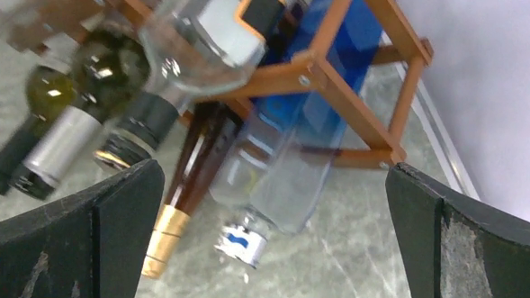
Operator: If tape were laid horizontally from the left edge of the picture, which would it reach only using more tape, the dark green wine bottle at (x=49, y=87) or the gold-foiled wine bottle at (x=216, y=121)?
Robot: the gold-foiled wine bottle
Operator: In the camera image, which way does the gripper travel when it goes straight from the gold-foiled wine bottle at (x=216, y=121) over to the dark green wine bottle at (x=49, y=87): right or left?
Robot: left
